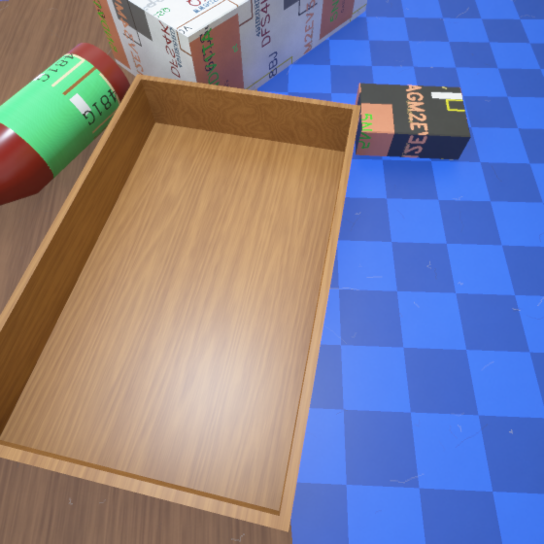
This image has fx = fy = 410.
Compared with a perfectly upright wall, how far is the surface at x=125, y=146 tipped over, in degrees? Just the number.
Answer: 0
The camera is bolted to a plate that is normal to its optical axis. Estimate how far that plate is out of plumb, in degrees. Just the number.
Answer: 62
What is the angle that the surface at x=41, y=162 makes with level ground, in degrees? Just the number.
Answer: 81
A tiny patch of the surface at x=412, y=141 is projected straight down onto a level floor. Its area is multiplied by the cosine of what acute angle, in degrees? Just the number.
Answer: 90
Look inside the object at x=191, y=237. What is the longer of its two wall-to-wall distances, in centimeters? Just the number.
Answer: 24.2
